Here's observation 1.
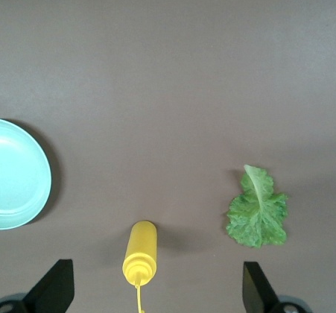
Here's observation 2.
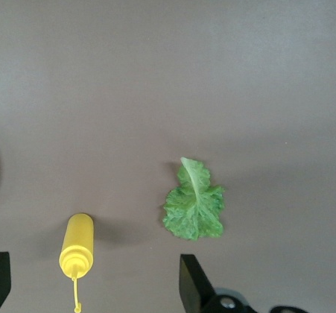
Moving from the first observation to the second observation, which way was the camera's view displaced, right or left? right
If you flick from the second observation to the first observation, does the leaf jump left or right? right
